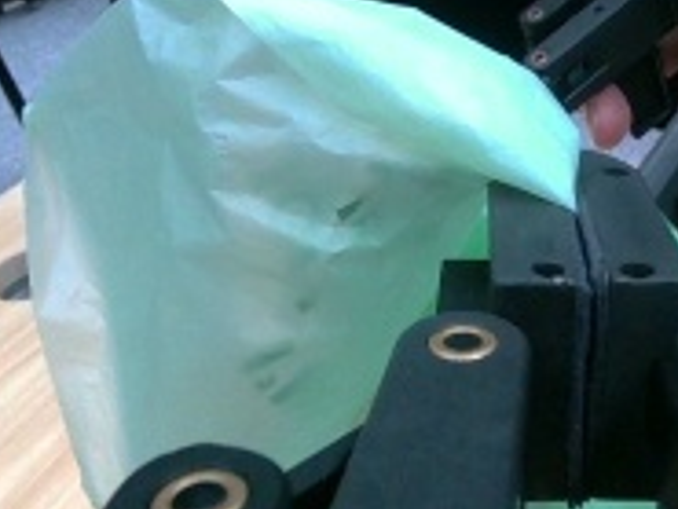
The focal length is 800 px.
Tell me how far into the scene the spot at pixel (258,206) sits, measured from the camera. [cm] 11.5 cm
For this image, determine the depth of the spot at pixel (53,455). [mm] 408 mm
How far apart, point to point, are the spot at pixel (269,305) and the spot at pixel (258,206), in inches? 0.6 in
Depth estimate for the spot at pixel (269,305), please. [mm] 120 mm
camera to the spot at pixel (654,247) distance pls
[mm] 82 mm
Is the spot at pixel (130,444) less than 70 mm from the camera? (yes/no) no
